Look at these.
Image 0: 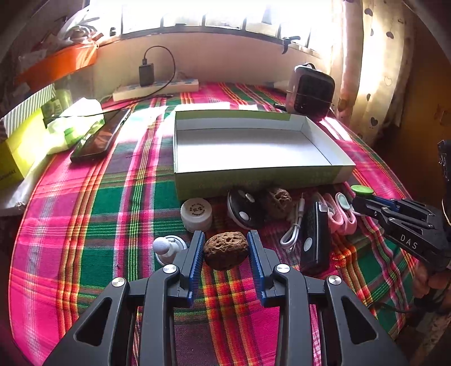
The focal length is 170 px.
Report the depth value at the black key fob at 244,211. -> 14.7 cm.
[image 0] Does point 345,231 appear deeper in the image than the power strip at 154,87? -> No.
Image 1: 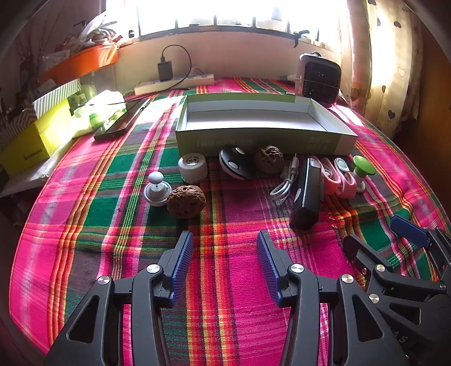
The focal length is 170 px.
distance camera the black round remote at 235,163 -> 16.1 cm.
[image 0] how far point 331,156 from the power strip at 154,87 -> 46.0 cm.
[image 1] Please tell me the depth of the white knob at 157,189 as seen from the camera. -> 13.8 cm.
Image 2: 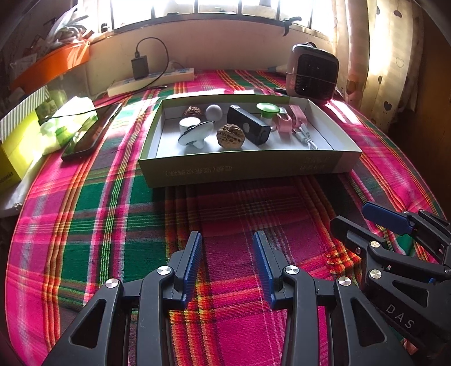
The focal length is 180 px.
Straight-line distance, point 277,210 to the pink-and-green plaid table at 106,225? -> 16.0 cm.
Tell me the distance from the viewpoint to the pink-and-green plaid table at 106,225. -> 13.6 cm.
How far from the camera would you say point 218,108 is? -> 23.6 cm.
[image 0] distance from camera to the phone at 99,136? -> 23.8 cm.
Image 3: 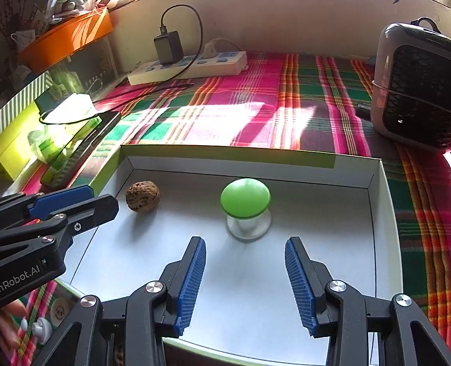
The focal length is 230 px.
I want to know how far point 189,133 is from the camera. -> 26.9 cm.
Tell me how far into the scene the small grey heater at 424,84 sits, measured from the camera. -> 13.8 cm.
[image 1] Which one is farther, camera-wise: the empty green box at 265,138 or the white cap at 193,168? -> The empty green box.
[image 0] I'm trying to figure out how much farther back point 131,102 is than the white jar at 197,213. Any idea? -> 22.2 cm.
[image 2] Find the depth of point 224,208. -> 15.4 cm.
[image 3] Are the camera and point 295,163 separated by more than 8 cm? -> Yes.
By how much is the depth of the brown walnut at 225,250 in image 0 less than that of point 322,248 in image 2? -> 2.9 cm.
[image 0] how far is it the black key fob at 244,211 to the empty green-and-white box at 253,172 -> 3.9 cm.
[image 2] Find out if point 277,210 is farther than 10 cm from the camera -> Yes.
